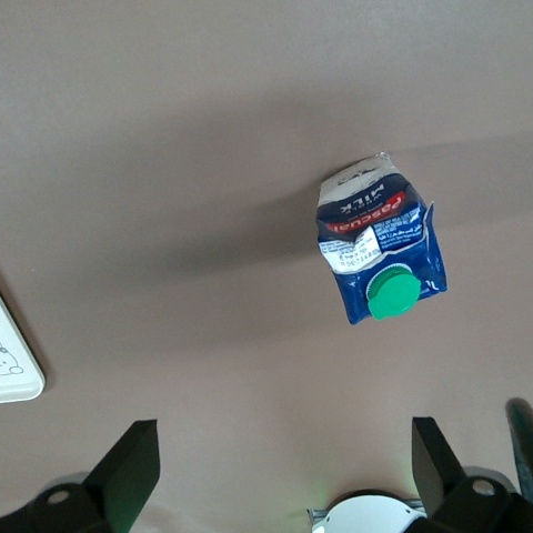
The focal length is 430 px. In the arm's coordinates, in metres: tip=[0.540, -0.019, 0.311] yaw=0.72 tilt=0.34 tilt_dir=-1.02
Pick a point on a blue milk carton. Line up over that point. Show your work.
Blue milk carton: pixel (379, 244)
Going straight down, the gripper lands at: (316, 193)
Offset right in the picture ≈ 0.044 m
Offset up in the picture ≈ 0.027 m (measured in the arm's xy plane; from this camera angle, the point appears below the landing spot)
Picture right, in the arm's axes = (cos(yaw), sin(yaw)) = (cos(0.72), sin(0.72)) = (0.752, 0.659)
Picture up, in the arm's axes = (-sin(yaw), cos(yaw)) = (-0.659, 0.752)
Move = offset right × picture right + offset up × picture up = 0.044 × (0.752, 0.659) + 0.027 × (-0.659, 0.752) = (0.015, 0.049) m
Goal = tip + move = (0.540, -0.019) + (0.015, 0.049) = (0.555, 0.030) m
Distance to move = √(0.015² + 0.049²) = 0.051 m
Lined up to begin with (within 0.02 m)? 0.051 ≥ 0.02, so no
